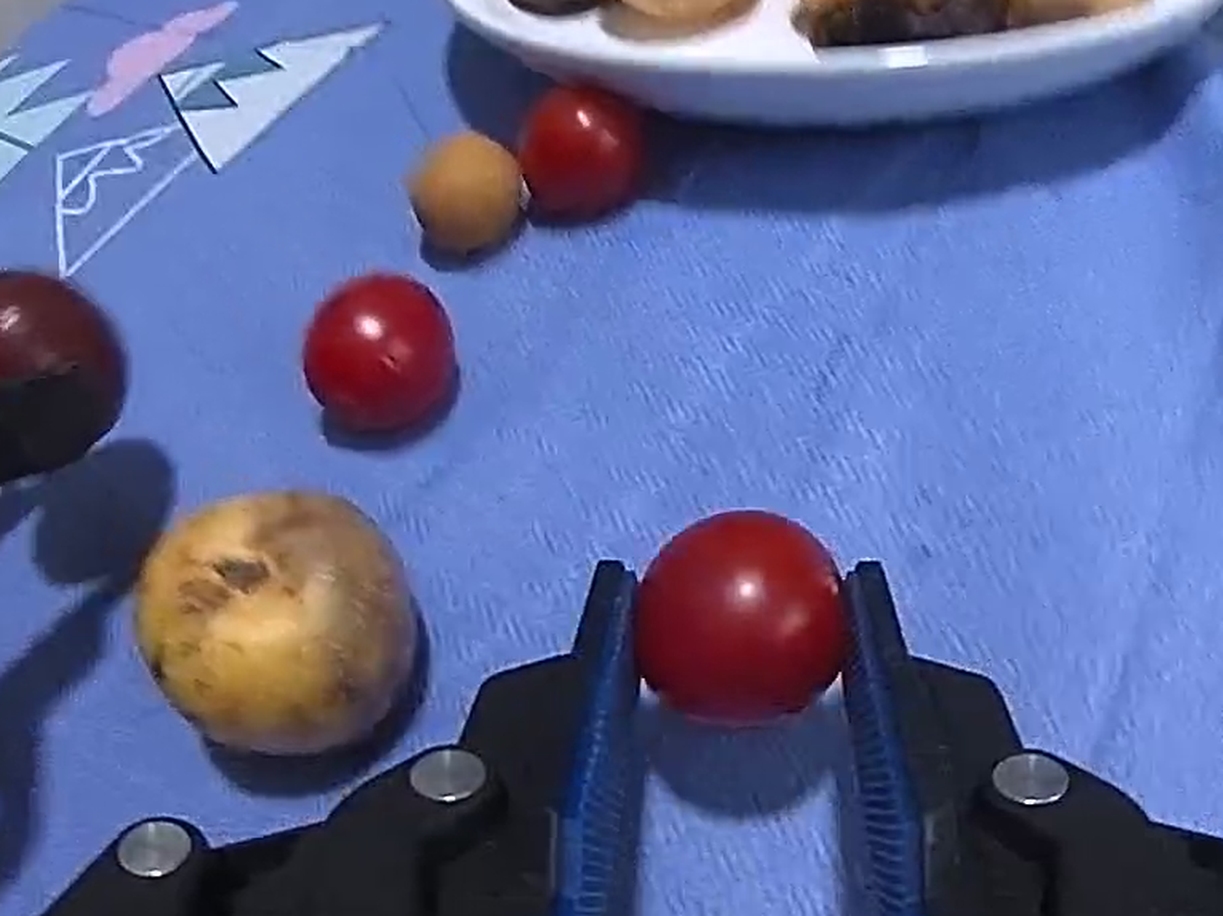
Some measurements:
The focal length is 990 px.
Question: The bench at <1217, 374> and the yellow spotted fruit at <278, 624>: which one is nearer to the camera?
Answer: The yellow spotted fruit

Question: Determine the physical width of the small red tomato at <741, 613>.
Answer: 2.5 cm

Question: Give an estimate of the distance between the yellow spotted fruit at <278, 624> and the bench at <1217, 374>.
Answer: 17.1 cm

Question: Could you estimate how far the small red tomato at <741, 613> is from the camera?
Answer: 11.0 cm

